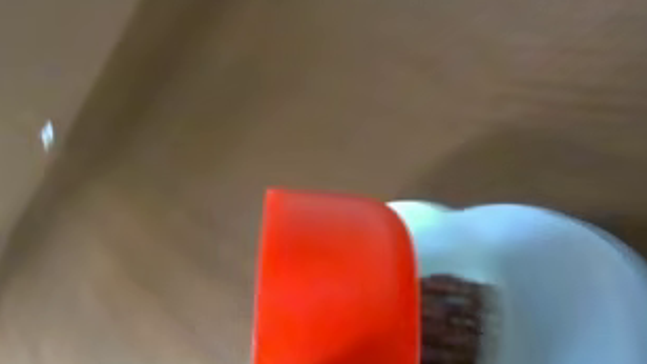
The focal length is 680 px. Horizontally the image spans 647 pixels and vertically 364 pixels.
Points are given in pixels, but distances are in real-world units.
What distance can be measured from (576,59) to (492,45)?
61 millimetres

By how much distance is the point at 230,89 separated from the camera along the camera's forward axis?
2.096 feet

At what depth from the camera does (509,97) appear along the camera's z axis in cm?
38.4

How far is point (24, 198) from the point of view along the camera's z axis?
95.2 cm

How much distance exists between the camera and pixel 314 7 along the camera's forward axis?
0.592 metres

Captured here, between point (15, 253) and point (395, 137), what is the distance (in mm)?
675

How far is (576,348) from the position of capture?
0.245 metres

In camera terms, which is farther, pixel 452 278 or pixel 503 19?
pixel 503 19

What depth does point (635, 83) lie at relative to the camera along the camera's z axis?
33.3 cm

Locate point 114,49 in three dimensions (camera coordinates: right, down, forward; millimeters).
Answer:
(-300, -188, 973)

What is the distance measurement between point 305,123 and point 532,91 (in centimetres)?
18.9

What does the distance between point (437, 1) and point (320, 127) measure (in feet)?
0.375

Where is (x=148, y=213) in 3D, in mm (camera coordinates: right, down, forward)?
(-171, 31, 650)

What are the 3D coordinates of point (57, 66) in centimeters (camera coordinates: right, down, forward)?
(-37.2, -16.1, 94.0)

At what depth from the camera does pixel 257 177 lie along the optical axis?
533 mm

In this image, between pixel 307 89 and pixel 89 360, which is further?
pixel 89 360

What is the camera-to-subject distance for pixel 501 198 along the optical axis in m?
0.354

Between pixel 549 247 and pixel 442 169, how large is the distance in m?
0.130

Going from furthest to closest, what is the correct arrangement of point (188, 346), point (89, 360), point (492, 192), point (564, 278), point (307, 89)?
point (89, 360)
point (307, 89)
point (188, 346)
point (492, 192)
point (564, 278)

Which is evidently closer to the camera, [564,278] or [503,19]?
[564,278]

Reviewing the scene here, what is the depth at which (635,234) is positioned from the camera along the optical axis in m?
0.296

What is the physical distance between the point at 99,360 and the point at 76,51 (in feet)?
1.704

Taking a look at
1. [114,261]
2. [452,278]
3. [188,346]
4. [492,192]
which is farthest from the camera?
[114,261]
